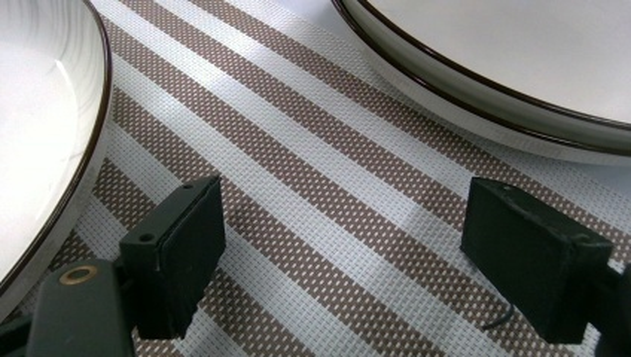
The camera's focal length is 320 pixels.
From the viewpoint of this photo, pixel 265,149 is 11.7 centimeters away.
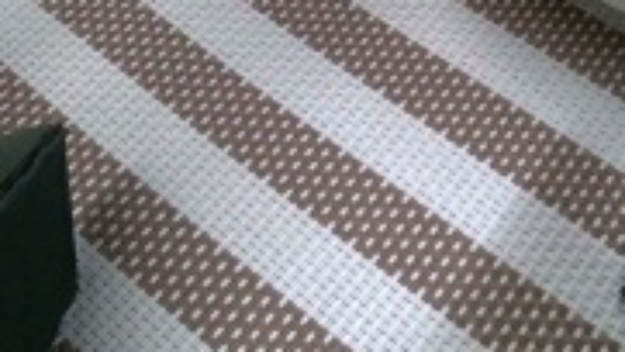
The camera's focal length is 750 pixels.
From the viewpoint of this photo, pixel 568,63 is 11.8 centimeters away.
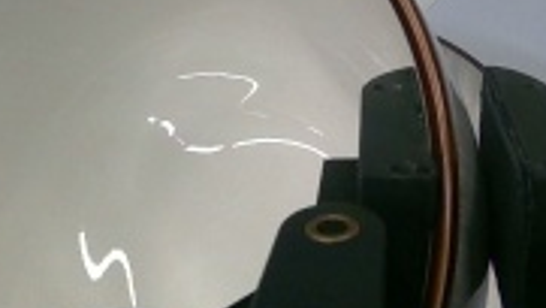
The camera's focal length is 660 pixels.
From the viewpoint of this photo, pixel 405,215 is 7.5 centimeters away.
